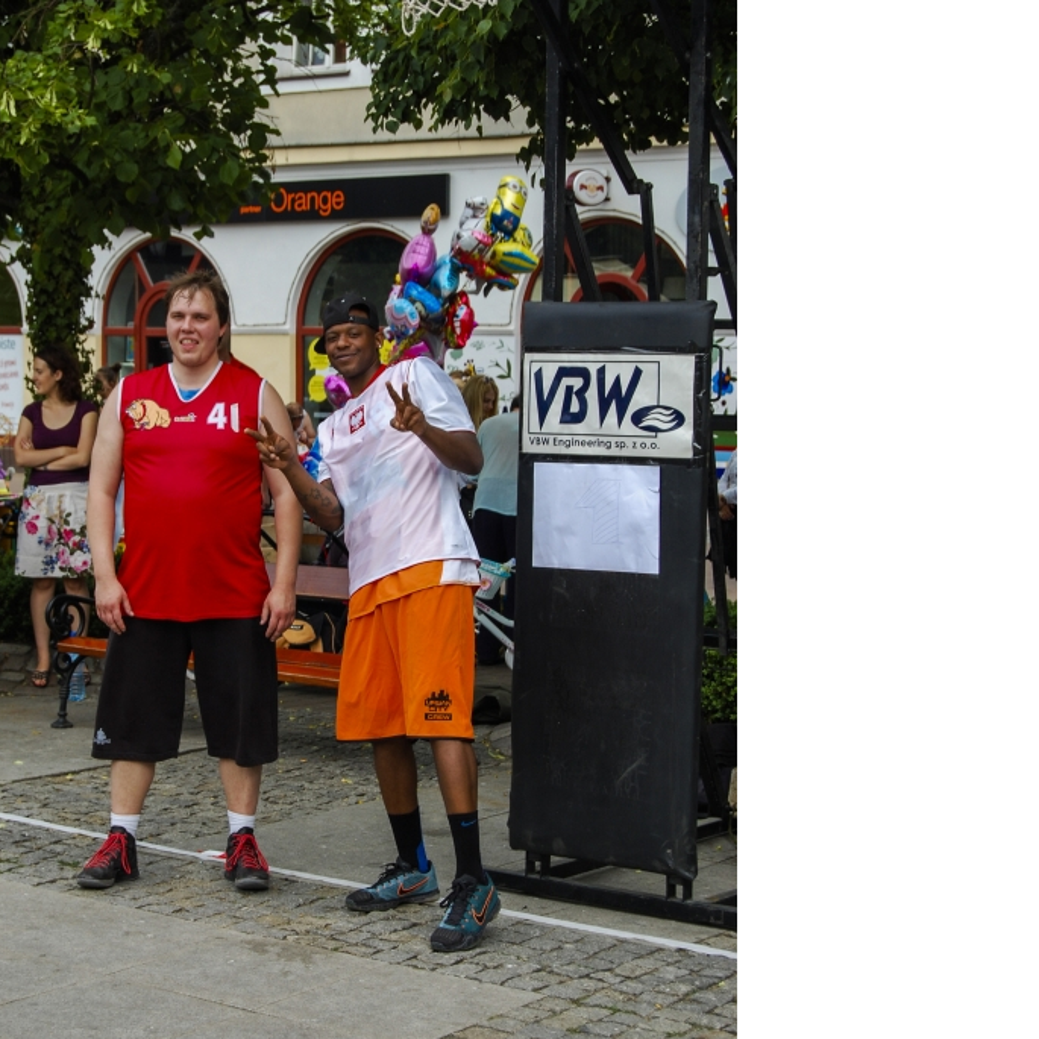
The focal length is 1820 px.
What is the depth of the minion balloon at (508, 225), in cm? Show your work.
Edge pixels: (501, 179), (517, 276)
Physical size ≈ 30.8 cm
Apparent size = √((517 - 501)² + (276 - 179)²) = 98 px
Distance from the camera = focal length · physical size / apparent size = 1820 · 30.8 / 98 = 572.0 cm
